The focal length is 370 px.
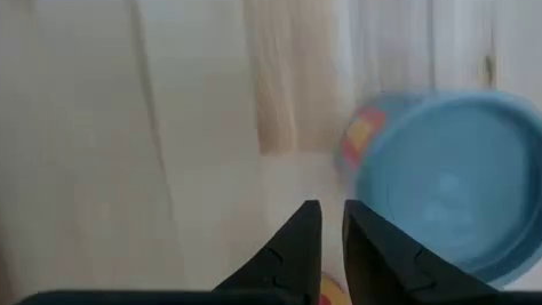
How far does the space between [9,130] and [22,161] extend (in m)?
0.014

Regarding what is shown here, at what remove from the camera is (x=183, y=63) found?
16.1 cm

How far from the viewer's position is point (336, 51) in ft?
0.514

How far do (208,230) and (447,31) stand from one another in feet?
0.451

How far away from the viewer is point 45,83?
16.7 centimetres

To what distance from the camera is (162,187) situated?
171 mm

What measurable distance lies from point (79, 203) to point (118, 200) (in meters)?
0.018

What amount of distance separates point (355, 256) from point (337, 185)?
3.05 inches

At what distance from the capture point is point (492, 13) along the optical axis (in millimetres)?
150

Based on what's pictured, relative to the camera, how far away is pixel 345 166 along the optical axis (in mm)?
162

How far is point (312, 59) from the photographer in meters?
0.158

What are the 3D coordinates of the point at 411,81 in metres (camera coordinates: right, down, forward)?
(0.061, -0.031, 0.157)

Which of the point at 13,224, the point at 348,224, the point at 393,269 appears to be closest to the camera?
the point at 393,269

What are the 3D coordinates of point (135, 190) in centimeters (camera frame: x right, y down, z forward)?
(-6.1, 1.7, 17.2)

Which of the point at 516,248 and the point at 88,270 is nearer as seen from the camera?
the point at 516,248

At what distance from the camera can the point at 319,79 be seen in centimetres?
15.9

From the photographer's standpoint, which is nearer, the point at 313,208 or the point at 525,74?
the point at 313,208

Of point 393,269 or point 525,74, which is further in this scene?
point 525,74

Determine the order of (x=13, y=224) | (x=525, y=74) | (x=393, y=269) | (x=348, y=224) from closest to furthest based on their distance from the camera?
(x=393, y=269) → (x=348, y=224) → (x=525, y=74) → (x=13, y=224)

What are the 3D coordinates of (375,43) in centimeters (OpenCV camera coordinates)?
(4.5, -4.6, 15.5)

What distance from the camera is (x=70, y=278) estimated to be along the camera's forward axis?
0.596ft

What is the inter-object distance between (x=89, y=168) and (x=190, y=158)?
0.046 meters
